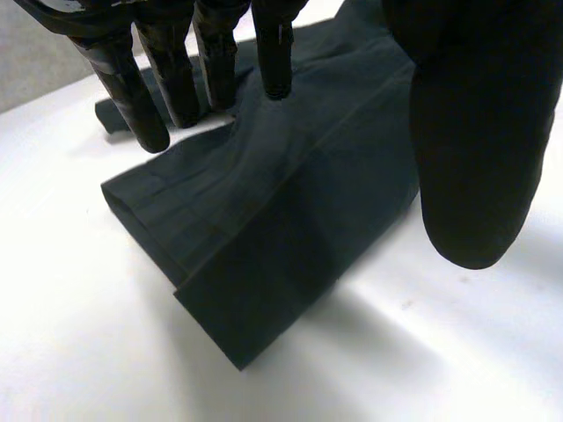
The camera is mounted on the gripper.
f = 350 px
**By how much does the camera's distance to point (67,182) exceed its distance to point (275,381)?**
Point (67,182) is 16.7 centimeters farther back.

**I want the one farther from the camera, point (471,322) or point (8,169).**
Point (8,169) is further away.

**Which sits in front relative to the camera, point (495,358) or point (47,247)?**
That would be point (495,358).

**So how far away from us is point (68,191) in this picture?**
32.4 centimeters.

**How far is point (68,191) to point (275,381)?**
I'd say 27.3 centimeters.

